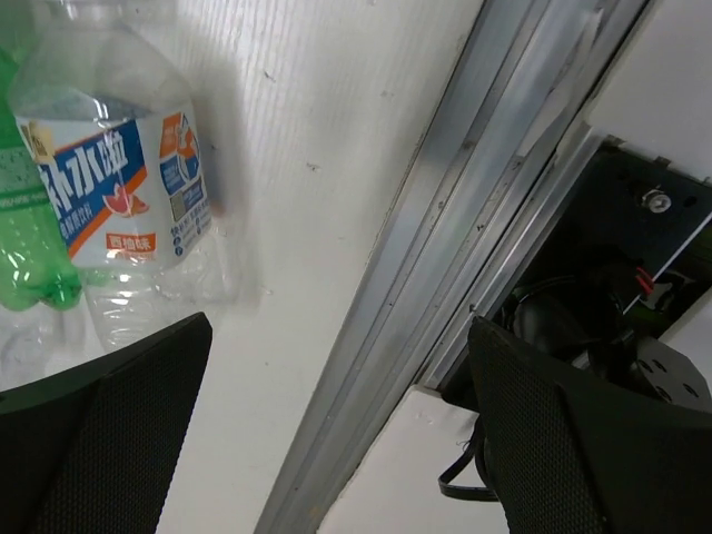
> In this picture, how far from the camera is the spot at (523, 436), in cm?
9.9 centimeters, roughly.
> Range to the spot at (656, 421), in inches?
2.5 inches.
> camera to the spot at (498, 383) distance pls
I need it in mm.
It's about 115 millimeters away.
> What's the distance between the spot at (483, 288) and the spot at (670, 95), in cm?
~13.9 centimeters
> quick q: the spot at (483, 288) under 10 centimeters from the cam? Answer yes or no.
No
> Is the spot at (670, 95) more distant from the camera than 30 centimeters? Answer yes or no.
No
